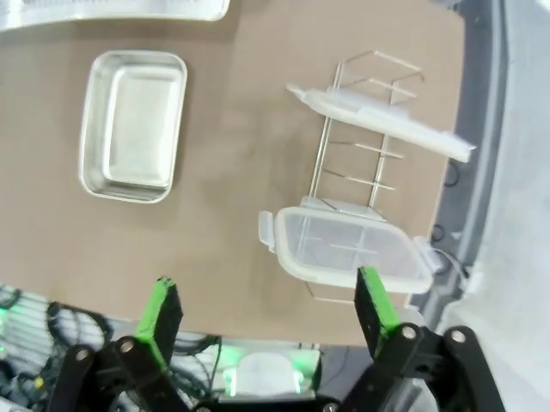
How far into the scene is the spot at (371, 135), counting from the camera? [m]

0.431 m from the camera.

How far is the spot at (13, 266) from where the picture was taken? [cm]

41.3 cm or so.

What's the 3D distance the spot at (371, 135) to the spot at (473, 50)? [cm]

It's about 161.0 cm.

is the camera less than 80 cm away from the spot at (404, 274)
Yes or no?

yes

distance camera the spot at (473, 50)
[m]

Close to 1.388 m.

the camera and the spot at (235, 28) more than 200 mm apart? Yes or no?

yes

